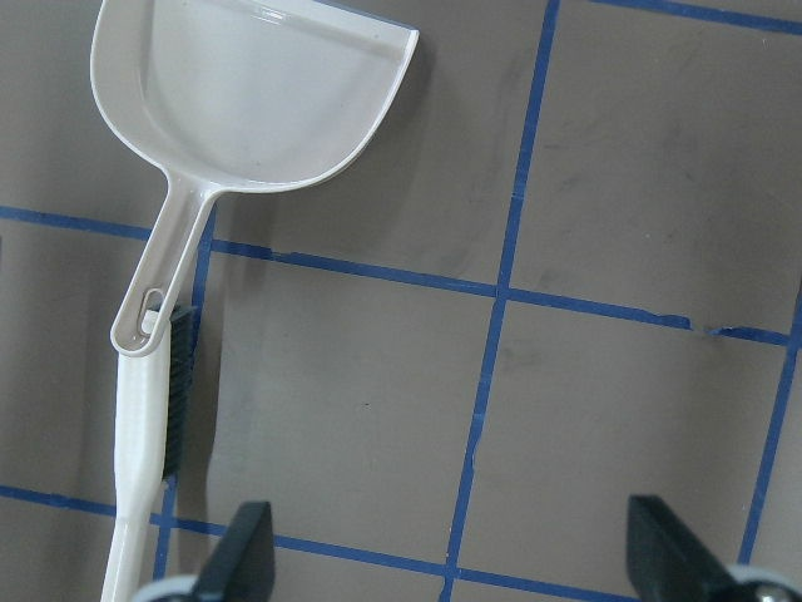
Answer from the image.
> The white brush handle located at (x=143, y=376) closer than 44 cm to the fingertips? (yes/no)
Yes
